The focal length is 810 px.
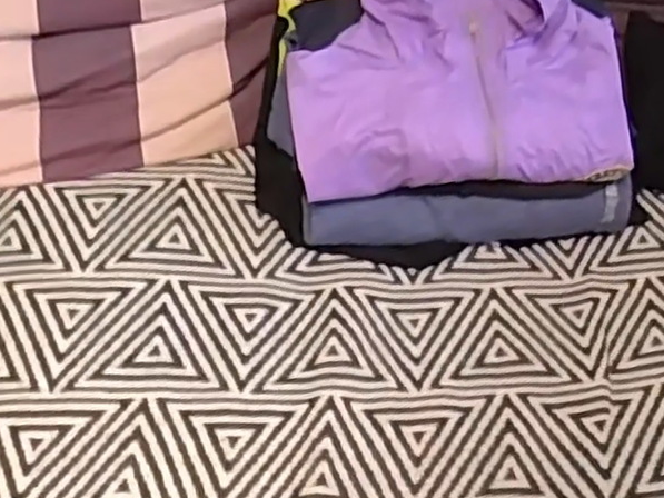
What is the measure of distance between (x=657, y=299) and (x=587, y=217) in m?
0.098

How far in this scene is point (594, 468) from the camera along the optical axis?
0.610 meters

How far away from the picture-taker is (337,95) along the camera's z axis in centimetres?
66.6

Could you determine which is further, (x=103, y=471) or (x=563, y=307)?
(x=563, y=307)

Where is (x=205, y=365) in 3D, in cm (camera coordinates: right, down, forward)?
(-10.2, 9.4, 65.4)

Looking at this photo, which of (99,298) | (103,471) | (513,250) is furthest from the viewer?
(513,250)

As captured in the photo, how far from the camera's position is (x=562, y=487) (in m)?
0.605

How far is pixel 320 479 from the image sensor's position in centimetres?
60.4

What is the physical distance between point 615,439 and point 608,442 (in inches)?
0.49

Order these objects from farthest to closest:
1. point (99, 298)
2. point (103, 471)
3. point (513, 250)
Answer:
1. point (513, 250)
2. point (99, 298)
3. point (103, 471)

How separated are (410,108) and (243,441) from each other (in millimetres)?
299

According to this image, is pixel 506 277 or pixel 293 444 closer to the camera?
pixel 293 444

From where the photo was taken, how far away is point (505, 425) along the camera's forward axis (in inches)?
25.10

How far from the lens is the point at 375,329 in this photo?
69.3 cm

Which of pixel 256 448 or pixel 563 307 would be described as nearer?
pixel 256 448

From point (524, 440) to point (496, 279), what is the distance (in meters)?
0.161

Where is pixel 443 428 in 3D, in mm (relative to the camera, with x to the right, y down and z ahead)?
(89, 143, 636)

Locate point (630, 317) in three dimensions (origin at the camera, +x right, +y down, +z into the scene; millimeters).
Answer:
(265, 61, 705)

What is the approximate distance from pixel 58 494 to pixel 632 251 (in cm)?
53.3

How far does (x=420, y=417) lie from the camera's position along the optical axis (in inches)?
25.24

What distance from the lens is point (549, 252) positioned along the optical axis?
29.38 inches

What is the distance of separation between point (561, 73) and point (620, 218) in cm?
14.6

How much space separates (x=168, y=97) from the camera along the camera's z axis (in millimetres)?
756
